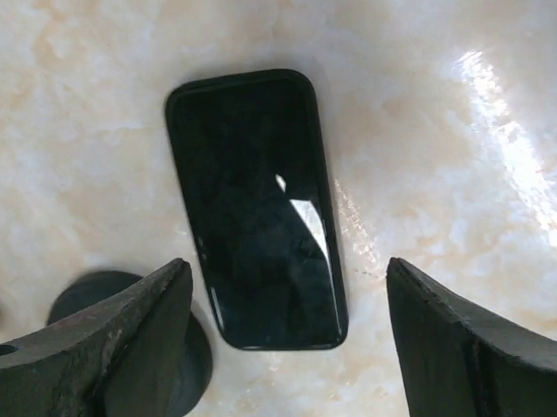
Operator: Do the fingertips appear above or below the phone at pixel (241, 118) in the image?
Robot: Below.
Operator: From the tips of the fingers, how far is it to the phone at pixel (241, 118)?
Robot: 4 in.
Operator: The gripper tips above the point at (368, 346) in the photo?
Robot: Yes.
